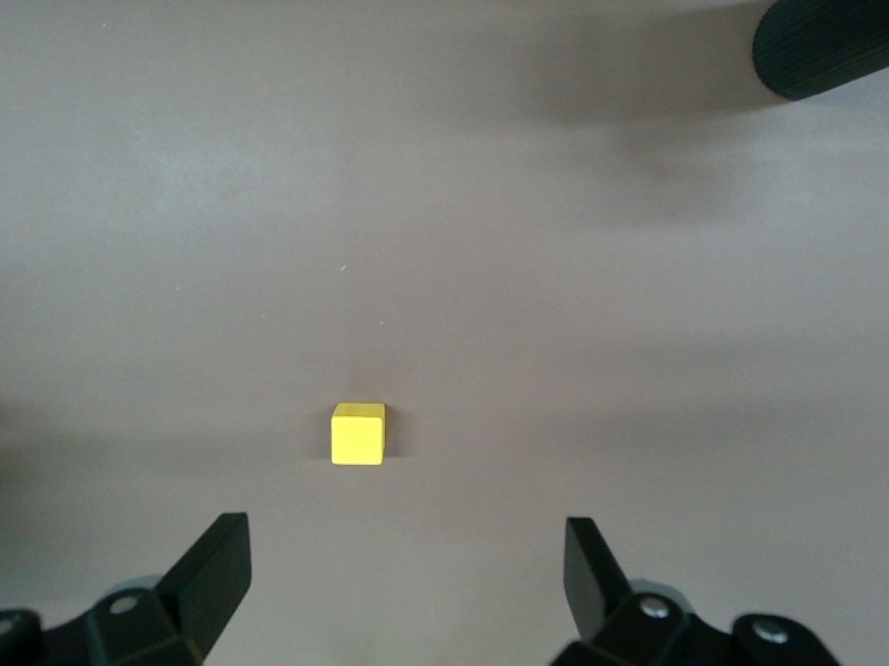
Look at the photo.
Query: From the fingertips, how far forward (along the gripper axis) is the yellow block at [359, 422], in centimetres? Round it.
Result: 36 cm or so.
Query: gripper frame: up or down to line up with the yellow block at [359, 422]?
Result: Go down.
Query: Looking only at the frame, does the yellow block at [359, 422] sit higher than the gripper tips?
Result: Yes.
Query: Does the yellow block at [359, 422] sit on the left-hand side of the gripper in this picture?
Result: Yes.
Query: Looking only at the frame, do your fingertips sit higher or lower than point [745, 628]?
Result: In the frame, the fingertips appear higher than point [745, 628].
